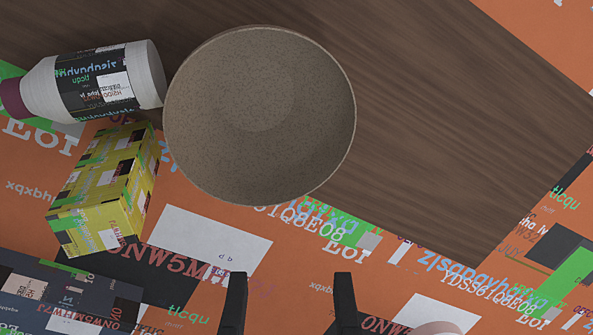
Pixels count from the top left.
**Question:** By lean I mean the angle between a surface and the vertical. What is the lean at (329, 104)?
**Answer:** approximately 32°

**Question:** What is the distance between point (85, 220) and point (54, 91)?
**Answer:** approximately 3.9 in

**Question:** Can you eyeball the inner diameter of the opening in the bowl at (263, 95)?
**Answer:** approximately 5.3 in

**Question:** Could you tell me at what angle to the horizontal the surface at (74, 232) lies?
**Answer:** approximately 0°

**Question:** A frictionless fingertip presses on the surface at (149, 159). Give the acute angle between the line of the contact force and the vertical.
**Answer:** approximately 90°

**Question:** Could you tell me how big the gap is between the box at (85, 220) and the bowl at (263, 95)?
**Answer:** approximately 0.9 in

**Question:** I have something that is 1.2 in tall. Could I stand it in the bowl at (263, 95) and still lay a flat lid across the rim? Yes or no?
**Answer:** yes

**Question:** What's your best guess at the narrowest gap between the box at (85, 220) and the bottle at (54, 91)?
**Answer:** approximately 0.7 in

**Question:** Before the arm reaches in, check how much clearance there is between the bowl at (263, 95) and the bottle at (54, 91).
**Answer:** approximately 0.3 in

